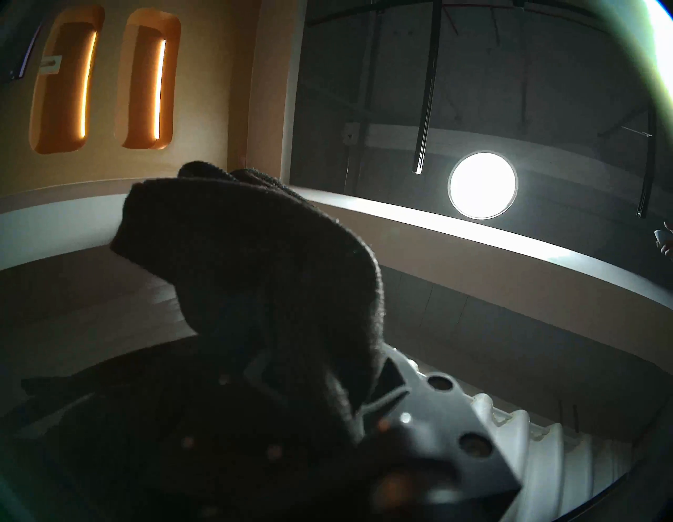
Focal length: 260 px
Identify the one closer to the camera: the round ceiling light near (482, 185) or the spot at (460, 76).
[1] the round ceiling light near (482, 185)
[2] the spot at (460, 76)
1
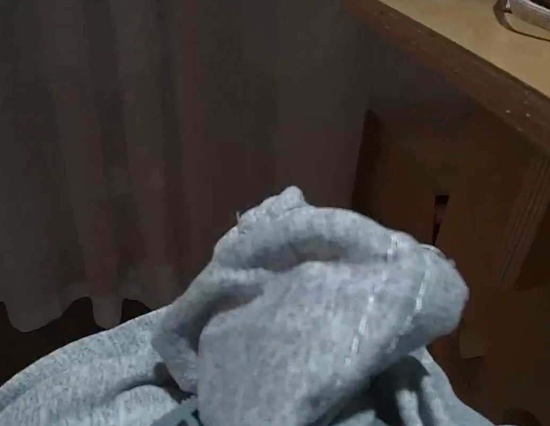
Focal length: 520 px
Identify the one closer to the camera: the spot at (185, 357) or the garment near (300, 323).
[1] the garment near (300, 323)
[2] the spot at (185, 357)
1
